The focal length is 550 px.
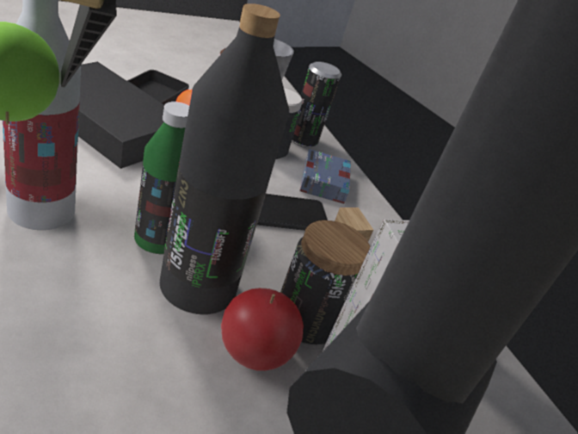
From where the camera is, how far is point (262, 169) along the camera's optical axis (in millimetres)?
495

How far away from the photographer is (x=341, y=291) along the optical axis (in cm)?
54.4

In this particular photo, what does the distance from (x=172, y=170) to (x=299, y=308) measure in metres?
0.195

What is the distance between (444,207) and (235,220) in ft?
1.011

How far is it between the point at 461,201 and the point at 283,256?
487 mm

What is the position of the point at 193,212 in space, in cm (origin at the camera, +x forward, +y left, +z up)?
(51.2, 8.9, 0.4)

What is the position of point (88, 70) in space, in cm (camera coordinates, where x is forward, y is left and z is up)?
(86.6, 32.0, 23.3)

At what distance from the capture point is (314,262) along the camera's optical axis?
1.756 ft

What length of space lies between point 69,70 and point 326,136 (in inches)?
24.63

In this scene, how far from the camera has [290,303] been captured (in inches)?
21.15

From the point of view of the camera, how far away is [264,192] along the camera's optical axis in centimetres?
52.6

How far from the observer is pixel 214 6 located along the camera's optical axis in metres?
1.323

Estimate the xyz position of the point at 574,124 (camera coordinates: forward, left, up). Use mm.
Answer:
(189, -95, 31)

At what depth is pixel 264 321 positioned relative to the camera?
50.9 centimetres

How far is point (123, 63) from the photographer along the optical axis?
3.343 ft

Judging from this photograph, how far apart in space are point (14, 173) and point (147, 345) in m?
0.236

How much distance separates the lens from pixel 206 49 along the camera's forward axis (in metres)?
1.174

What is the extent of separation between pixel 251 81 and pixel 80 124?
422 millimetres
